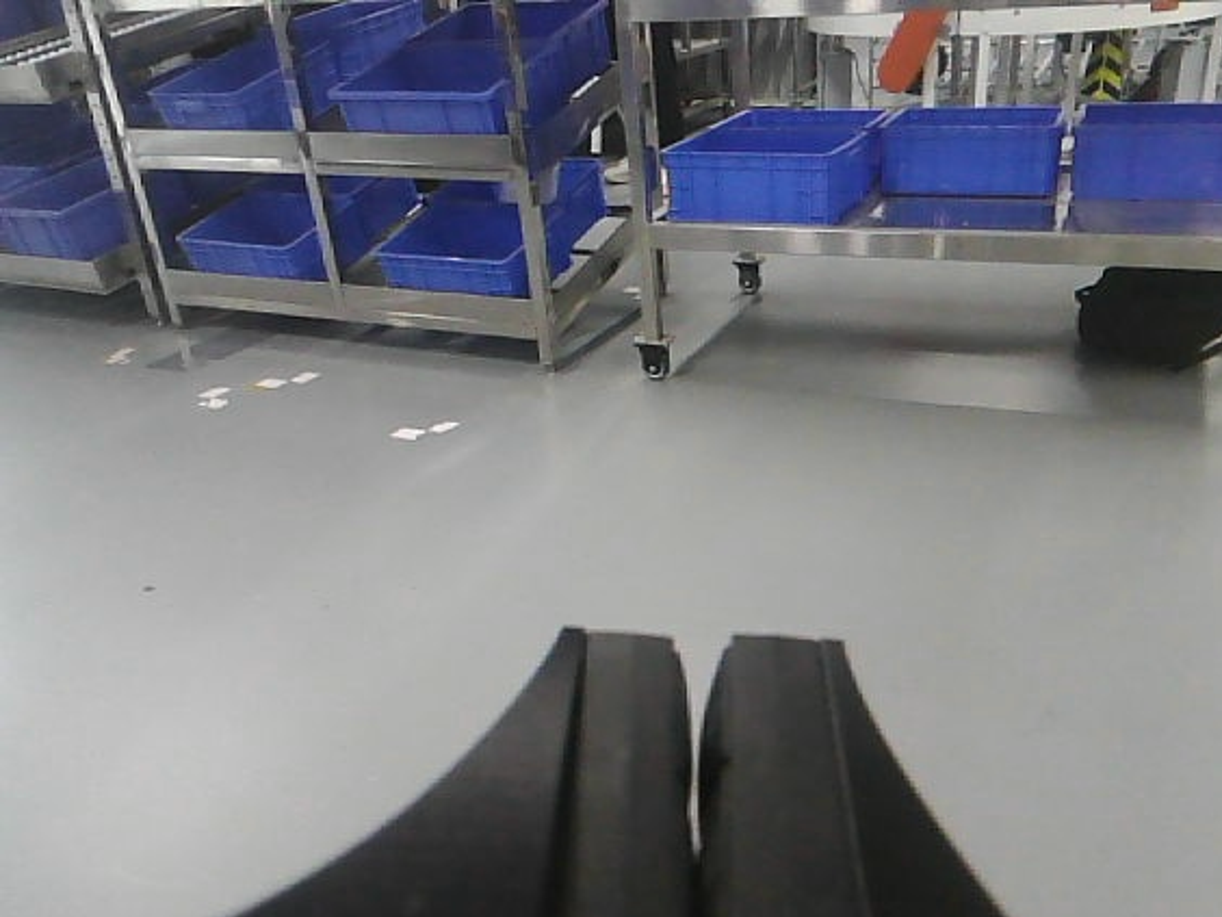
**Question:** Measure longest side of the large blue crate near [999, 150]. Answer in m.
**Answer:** approximately 0.39 metres

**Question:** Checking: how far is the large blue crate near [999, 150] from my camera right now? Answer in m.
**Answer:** approximately 2.43 metres

